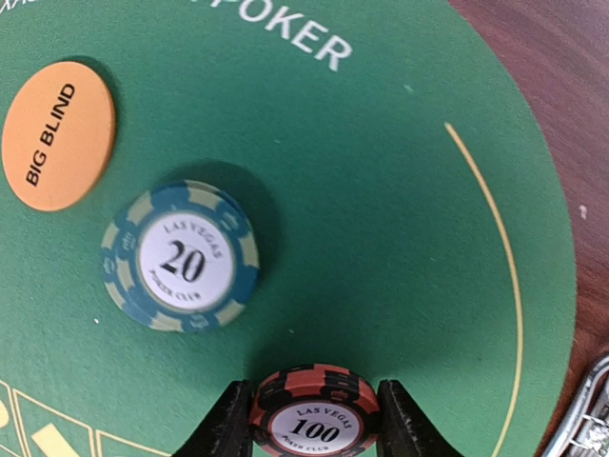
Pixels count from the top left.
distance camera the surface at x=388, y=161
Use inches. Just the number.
3.7

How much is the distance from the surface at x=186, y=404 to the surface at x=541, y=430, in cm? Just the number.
17.9

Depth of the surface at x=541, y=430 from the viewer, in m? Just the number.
0.120

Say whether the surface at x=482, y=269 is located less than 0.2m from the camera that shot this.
Yes

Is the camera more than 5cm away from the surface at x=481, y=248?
Yes

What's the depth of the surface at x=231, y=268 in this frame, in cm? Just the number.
8.1

